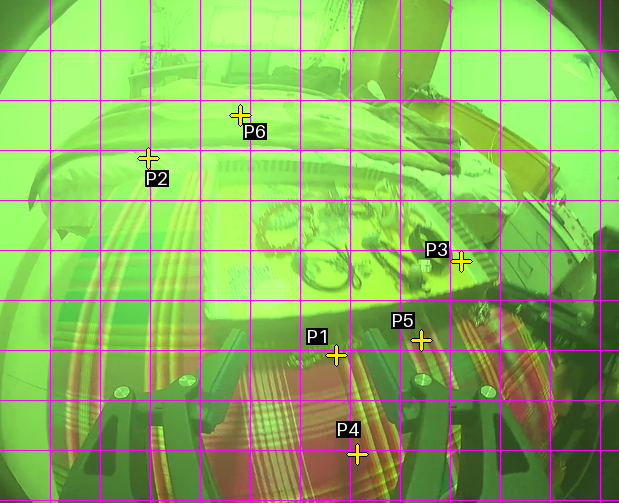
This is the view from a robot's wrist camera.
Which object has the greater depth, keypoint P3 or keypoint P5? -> keypoint P3
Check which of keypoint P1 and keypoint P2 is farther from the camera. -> keypoint P2
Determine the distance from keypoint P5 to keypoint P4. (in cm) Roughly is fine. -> about 12 cm
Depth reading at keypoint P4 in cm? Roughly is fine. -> about 12 cm
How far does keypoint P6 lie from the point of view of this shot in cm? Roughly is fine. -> about 68 cm
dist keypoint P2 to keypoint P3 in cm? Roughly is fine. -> about 63 cm
